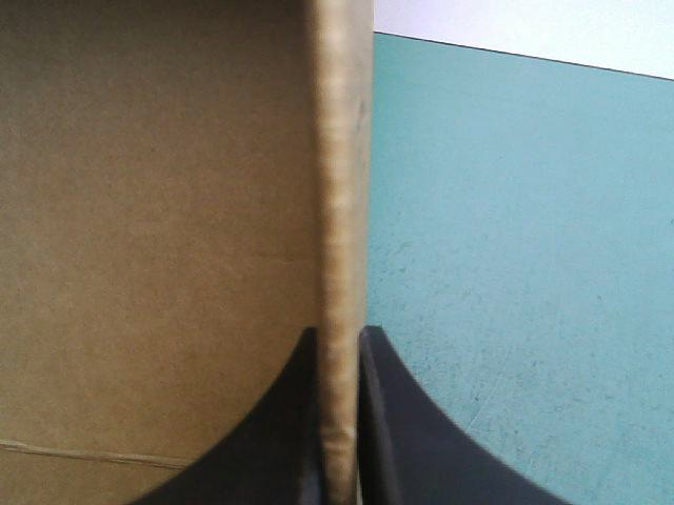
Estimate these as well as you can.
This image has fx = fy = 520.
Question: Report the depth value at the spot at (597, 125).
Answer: Depth: 446 millimeters.

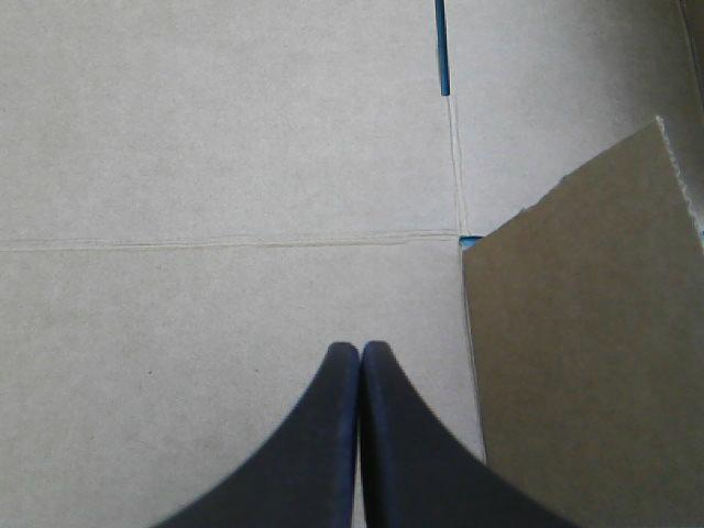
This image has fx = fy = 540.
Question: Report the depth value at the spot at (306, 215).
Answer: Depth: 214 millimeters.

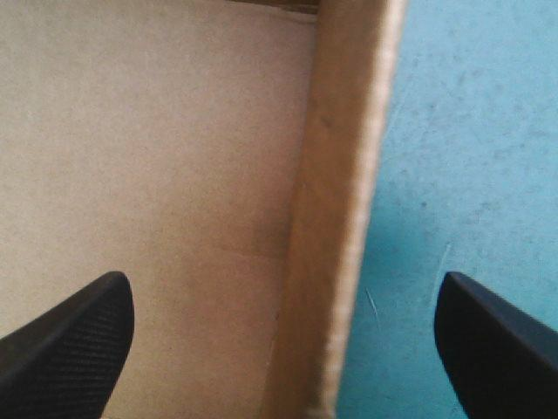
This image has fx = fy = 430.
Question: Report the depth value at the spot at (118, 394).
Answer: Depth: 180 millimeters.

